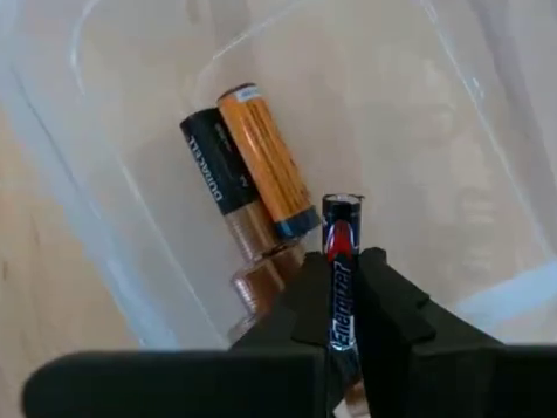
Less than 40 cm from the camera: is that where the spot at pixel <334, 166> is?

Yes

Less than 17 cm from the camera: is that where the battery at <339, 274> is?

Yes

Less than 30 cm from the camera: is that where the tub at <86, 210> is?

Yes

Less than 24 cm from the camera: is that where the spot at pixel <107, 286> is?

Yes

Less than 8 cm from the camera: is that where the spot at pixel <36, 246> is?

No

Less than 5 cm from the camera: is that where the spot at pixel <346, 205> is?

No

